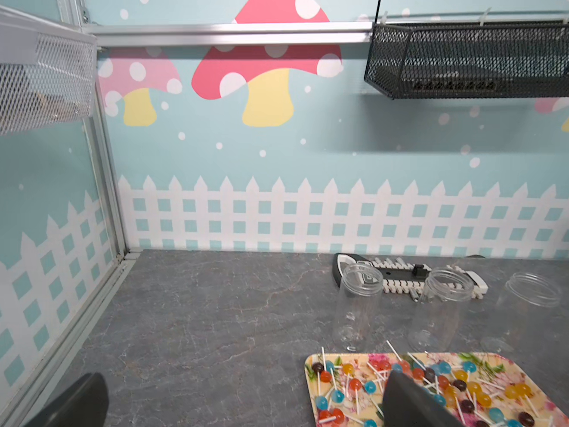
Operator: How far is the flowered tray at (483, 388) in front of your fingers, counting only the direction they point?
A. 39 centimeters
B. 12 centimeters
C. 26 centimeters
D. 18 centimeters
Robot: D. 18 centimeters
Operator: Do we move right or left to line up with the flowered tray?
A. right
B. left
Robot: A. right
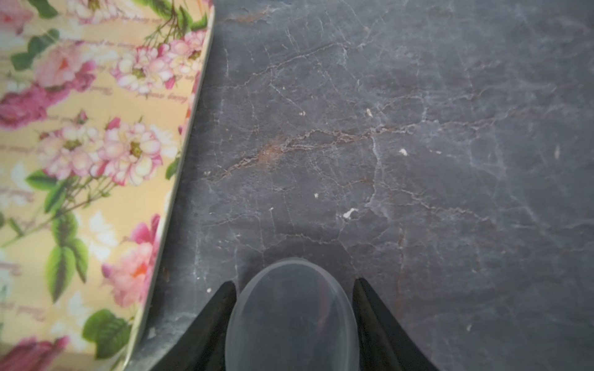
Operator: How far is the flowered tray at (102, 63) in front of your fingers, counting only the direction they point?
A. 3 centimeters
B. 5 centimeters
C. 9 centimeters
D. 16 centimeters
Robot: C. 9 centimeters
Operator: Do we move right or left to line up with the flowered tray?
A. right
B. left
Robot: B. left
